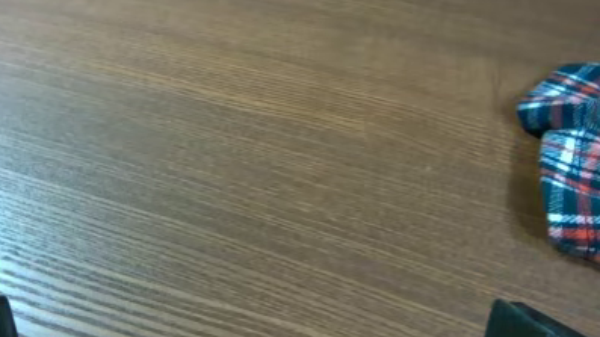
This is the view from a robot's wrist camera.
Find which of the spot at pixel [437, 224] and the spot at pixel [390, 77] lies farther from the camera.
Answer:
spot at pixel [390, 77]
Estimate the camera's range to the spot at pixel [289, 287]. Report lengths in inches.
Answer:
9.1
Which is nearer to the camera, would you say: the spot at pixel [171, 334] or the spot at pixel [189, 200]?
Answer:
spot at pixel [171, 334]
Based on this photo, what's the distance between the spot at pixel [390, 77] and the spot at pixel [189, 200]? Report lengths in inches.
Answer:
6.2
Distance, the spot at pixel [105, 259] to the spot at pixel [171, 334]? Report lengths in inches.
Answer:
2.0
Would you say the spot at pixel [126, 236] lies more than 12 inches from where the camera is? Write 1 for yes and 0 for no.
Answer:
0
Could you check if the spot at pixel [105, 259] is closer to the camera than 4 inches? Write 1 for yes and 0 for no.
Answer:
0
